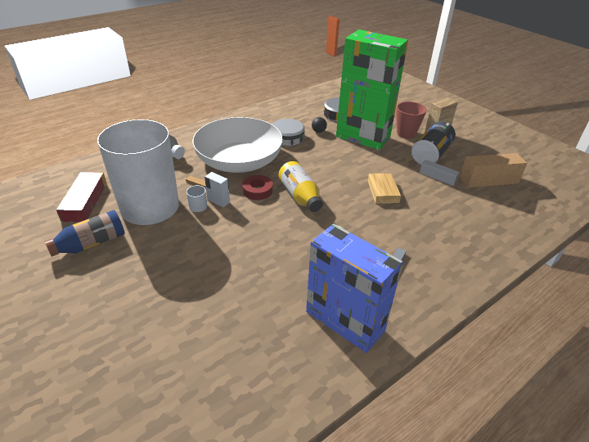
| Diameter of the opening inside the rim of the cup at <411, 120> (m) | 0.068 |
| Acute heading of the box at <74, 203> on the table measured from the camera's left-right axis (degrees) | 90 |
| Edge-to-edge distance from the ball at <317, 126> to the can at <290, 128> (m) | 0.026 |
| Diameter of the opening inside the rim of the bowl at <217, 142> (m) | 0.202 |
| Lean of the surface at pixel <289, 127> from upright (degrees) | 90 |
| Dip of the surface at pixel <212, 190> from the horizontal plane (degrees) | 90 |
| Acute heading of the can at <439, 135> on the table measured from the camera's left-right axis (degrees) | 56 |
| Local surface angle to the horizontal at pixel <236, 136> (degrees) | 36 |
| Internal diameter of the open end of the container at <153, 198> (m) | 0.121 |
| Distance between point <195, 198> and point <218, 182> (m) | 0.055 |
